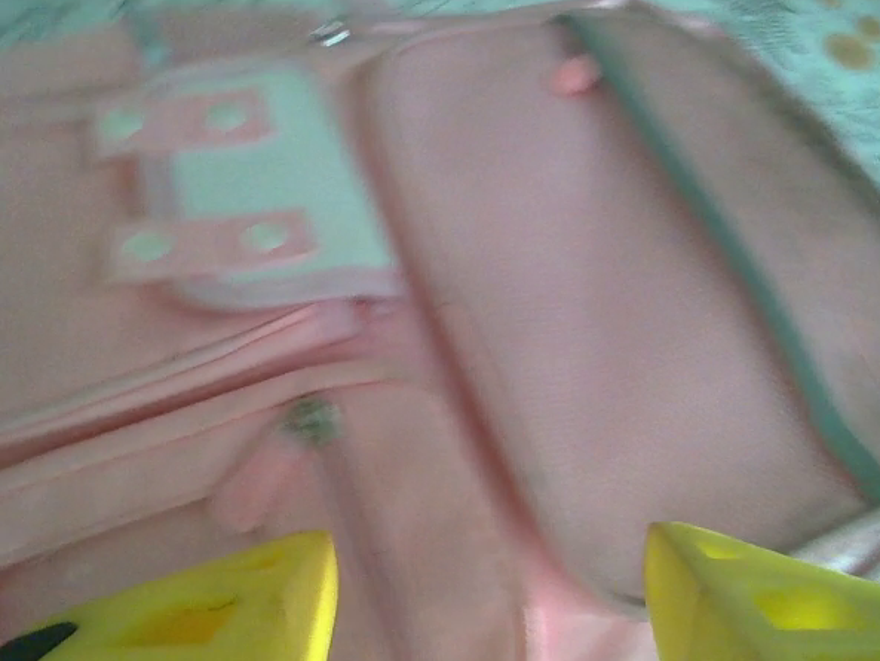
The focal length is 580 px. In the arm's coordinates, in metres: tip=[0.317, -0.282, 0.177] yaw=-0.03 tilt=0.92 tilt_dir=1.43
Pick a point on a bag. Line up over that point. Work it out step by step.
Bag: pixel (618, 306)
Spot straight below the gripper: (456, 585)
Offset right in the picture ≈ 0.051 m
Offset up in the picture ≈ 0.085 m
Picture right, in the arm's axes = (cos(yaw), sin(yaw)) = (cos(-0.03), sin(-0.03)) = (1.000, -0.030)
Picture up, in the arm's axes = (-sin(yaw), cos(yaw)) = (0.030, 1.000)
Move = offset right × picture right + offset up × picture up = 0.051 × (1.000, -0.030) + 0.085 × (0.030, 1.000) = (0.054, 0.083) m
New position = tip + move = (0.317, -0.282) + (0.054, 0.083) = (0.371, -0.199) m
Distance to move = √(0.054² + 0.083²) = 0.099 m
Lined up before moving (within 0.02 m)? 0.099 ≥ 0.02, so no
